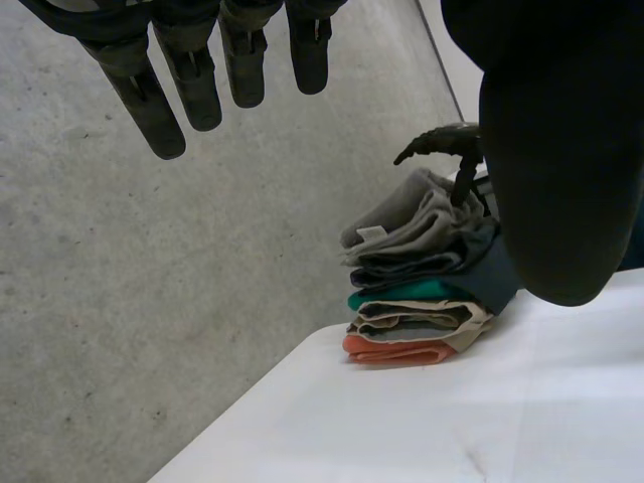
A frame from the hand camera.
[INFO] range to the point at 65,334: 589 millimetres
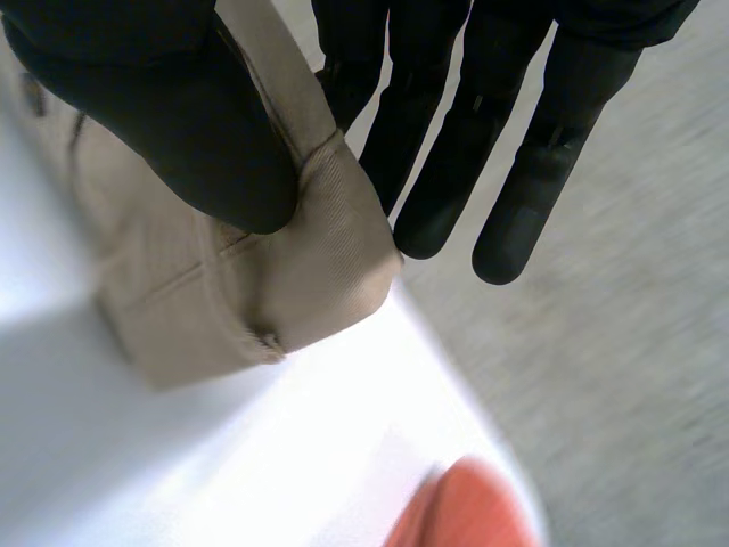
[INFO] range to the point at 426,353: 566 millimetres
